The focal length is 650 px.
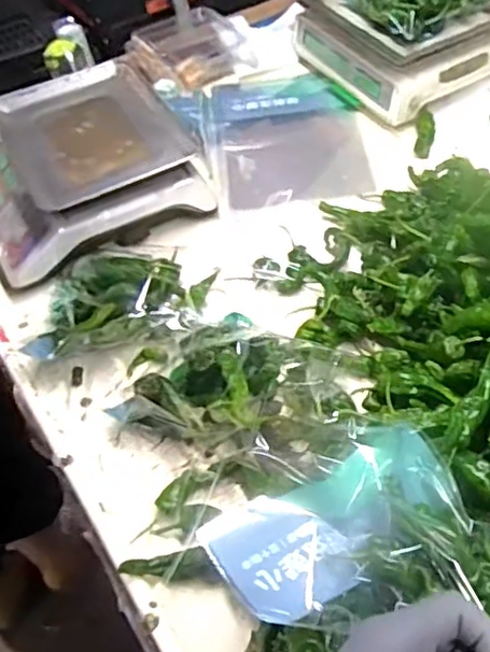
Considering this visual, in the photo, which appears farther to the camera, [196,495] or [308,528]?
[196,495]

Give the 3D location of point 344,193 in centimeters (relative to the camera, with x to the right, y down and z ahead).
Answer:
(16.0, -20.6, 102.7)

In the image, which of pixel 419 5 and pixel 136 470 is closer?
pixel 136 470

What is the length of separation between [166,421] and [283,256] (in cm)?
30.1

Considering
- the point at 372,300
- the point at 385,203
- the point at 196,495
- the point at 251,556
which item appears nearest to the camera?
the point at 251,556

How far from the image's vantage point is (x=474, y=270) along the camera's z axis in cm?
67.3

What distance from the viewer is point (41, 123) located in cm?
106.8

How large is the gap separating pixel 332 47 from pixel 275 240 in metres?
0.463

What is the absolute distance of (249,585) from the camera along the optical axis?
0.511 m

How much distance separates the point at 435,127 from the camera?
3.529 ft

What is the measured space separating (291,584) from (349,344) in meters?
0.372

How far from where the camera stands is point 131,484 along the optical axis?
74.2cm

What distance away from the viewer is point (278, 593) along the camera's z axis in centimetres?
50.7

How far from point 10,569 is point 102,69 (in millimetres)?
1062

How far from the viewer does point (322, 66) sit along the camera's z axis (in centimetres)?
122.8

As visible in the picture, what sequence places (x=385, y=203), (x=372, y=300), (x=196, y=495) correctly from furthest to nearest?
(x=385, y=203)
(x=372, y=300)
(x=196, y=495)

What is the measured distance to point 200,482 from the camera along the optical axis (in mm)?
718

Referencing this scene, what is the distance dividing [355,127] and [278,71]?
25.1 centimetres

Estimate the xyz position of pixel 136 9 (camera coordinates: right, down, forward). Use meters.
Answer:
(-0.190, -0.586, 1.315)

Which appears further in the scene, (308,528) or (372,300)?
(372,300)

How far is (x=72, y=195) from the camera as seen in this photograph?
0.962m

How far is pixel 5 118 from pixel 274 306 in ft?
1.664

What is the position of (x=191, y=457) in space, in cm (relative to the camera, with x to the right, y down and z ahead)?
(-5.8, 15.4, 75.9)
